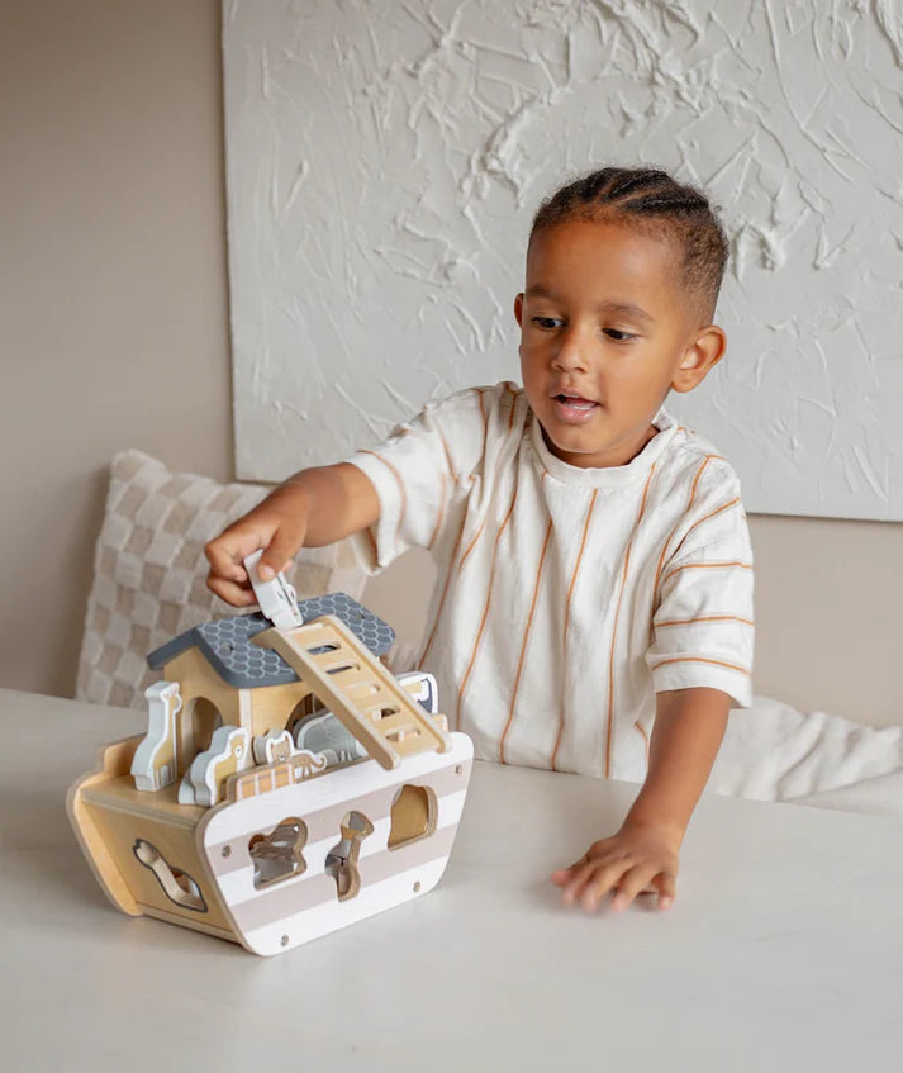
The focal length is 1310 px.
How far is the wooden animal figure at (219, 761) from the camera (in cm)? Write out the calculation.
Edges: (243, 728), (184, 804)
True size ≈ 5.3 cm
Size in the image = √((243 − 184)² + (804 − 728)²) = 96 px
Depth = focal length × true size / size in the image = 1310 × 5.3 / 96 = 72.3 cm
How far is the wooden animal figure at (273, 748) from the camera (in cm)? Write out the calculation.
Edges: (252, 748), (295, 748)
True size ≈ 2.5 cm
Size in the image = 295 − 252 = 43 px
Depth = focal length × true size / size in the image = 1310 × 2.5 / 43 = 76.2 cm
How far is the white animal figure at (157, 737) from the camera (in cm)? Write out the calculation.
Edges: (164, 680), (150, 791)
True size ≈ 6.5 cm
Size in the image = √((164 − 150)² + (791 − 680)²) = 112 px
Depth = focal length × true size / size in the image = 1310 × 6.5 / 112 = 76.0 cm
